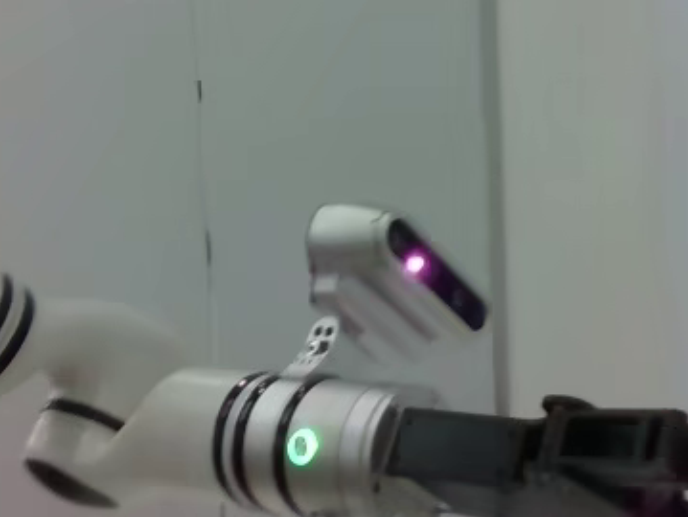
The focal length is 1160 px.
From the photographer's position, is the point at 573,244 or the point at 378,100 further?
the point at 378,100

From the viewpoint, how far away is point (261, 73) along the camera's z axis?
4.784 feet

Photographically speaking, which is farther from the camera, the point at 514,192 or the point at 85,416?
the point at 514,192

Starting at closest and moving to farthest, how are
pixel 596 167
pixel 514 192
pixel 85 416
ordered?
pixel 85 416 < pixel 596 167 < pixel 514 192

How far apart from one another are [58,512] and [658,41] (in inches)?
39.30

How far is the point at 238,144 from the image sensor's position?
146.9cm

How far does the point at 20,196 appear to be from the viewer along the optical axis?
1.476m

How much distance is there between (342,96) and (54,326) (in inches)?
37.21

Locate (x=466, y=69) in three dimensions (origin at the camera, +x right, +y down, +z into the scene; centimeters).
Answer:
(15.5, -23.9, 145.5)

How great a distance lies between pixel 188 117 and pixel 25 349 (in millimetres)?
943

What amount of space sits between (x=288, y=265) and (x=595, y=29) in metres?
0.537

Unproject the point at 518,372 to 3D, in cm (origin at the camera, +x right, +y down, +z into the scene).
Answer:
(21.5, 14.1, 143.1)

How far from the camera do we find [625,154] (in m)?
1.074

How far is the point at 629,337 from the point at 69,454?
0.664m

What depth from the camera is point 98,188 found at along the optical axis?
147.6cm

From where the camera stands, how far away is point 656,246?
1025mm

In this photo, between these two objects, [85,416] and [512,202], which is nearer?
[85,416]

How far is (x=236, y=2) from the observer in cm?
144.8

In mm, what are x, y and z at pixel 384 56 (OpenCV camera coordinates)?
(51, -255, 1454)

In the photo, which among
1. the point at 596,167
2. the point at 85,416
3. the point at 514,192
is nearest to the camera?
the point at 85,416

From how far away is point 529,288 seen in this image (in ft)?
4.483

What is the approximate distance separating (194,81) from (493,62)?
14.81 inches

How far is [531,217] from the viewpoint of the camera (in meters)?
1.338
